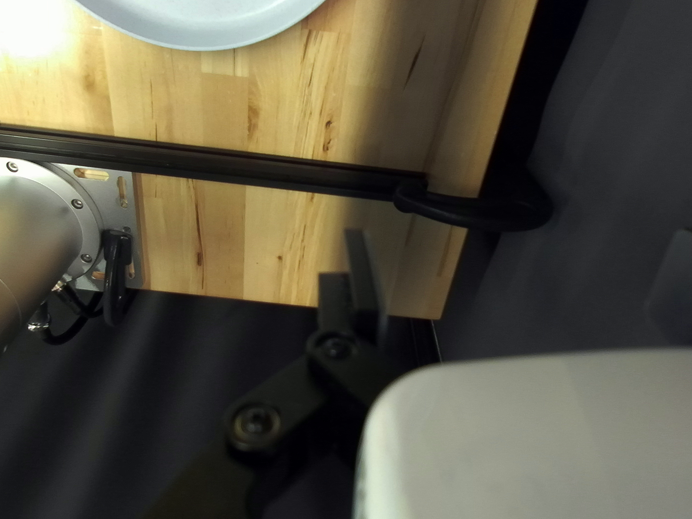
Distance between the point at (426, 163) and the point at (54, 314) please
Answer in cm.
Best guess: 39.4 cm.
what depth is the point at (522, 351) at
Answer in cm.
The camera is 51.3 cm from the point at (522, 351).
Find the depth of the point at (159, 265). Answer in cm.
It's 46.3 cm away.
